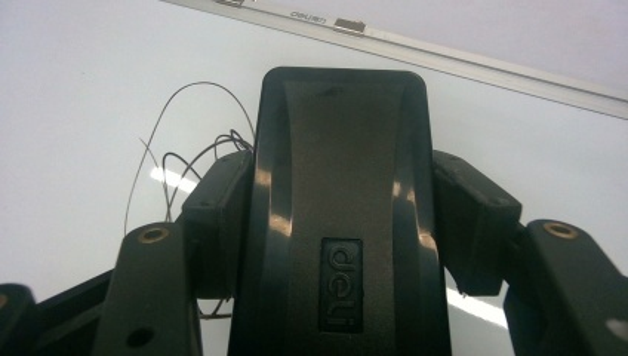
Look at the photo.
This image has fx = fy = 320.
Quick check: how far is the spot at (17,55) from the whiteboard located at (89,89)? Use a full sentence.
Measured in 3D, the distance from the spot at (17,55) to the whiteboard located at (89,89) is 5.9 centimeters.

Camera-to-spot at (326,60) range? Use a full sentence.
The range from the camera to the spot at (326,60) is 18.0 centimeters.

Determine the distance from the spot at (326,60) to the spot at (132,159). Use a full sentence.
The actual distance between the spot at (326,60) and the spot at (132,159) is close to 11.4 centimeters.

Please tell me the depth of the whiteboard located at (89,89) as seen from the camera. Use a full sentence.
The scene depth at the whiteboard located at (89,89) is 17.6 centimeters.

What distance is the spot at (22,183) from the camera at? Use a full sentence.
The depth of the spot at (22,183) is 15.5 centimeters.

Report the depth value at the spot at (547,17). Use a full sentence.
The spot at (547,17) lies at roughly 20.1 centimeters from the camera.

